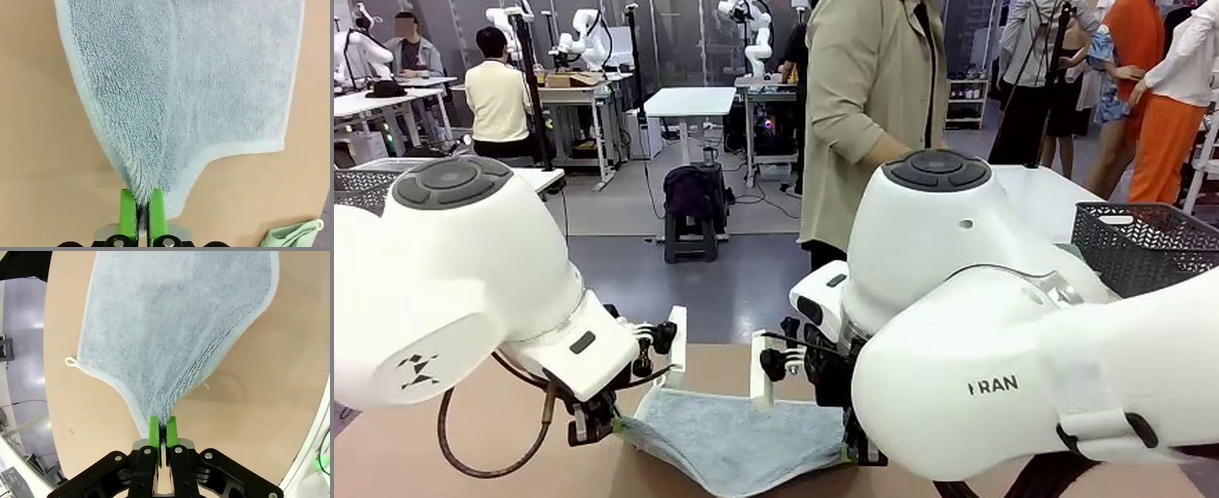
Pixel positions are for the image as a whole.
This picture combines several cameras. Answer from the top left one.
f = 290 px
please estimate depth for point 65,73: The distance from the camera to point 65,73 comes out to 24 cm.
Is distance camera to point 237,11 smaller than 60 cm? Yes.
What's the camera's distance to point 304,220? In camera coordinates, point 304,220 has a depth of 47 cm.
